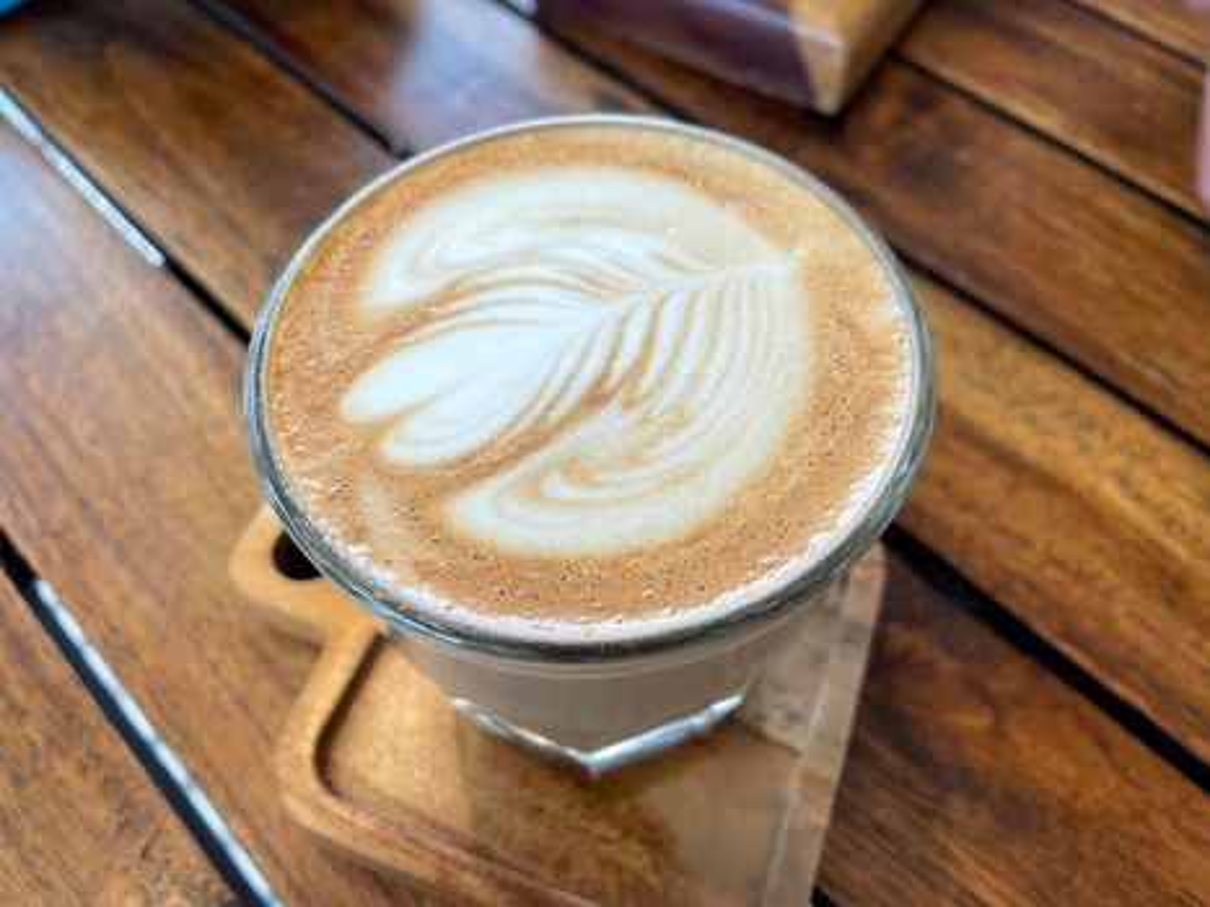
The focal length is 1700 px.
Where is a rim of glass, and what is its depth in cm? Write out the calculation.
Position in the image: (680, 633)
Endpoints: (255, 462), (934, 405)
Size in pixels = √((934 - 255)² + (462 - 405)²) = 681 px
Physical size ≈ 8.7 cm
Distance = focal length · physical size / size in pixels = 1700 · 8.7 / 681 = 21.7 cm
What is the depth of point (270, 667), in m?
0.27
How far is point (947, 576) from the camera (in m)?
0.28
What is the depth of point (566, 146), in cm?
26.0
